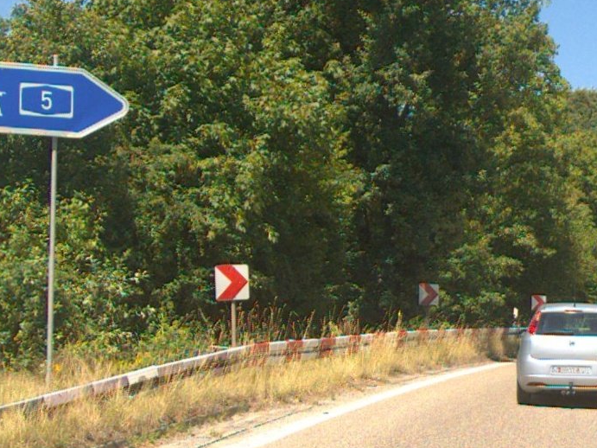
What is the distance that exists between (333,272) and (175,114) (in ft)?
26.9

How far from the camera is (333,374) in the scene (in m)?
21.6

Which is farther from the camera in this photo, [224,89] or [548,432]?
[224,89]

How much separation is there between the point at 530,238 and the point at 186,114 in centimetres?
3757

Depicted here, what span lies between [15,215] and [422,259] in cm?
1763

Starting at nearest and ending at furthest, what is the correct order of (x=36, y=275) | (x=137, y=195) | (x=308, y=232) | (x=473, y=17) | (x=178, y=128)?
(x=36, y=275) → (x=137, y=195) → (x=178, y=128) → (x=308, y=232) → (x=473, y=17)

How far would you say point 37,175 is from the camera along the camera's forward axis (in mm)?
22130

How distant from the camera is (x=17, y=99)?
1783 centimetres

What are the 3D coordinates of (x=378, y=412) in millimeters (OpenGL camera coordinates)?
(983, -2206, -17135)

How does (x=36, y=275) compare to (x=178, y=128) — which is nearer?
(x=36, y=275)

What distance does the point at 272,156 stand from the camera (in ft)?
87.7

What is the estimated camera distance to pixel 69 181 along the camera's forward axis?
71.8ft

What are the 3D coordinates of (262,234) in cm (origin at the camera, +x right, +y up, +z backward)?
(-68, -20, -2681)

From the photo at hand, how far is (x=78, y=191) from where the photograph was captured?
22.0m

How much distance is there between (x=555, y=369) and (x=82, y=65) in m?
8.57

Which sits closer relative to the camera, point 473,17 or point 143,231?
point 143,231

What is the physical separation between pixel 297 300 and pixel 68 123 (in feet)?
43.8

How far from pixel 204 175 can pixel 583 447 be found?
1311 centimetres

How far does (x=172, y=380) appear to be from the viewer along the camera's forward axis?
1546 cm

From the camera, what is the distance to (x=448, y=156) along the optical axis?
121 ft

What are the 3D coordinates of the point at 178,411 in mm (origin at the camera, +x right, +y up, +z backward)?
(-1254, -1880, -14873)

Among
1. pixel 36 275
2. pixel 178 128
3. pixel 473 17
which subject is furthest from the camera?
pixel 473 17

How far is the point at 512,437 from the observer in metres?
14.6
